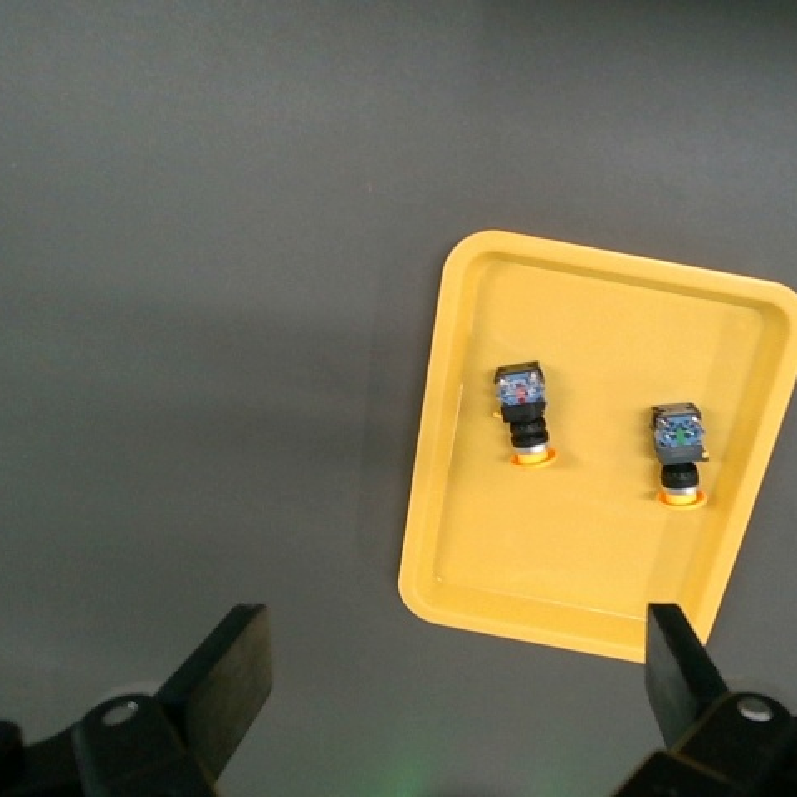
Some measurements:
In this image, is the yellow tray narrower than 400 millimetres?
Yes
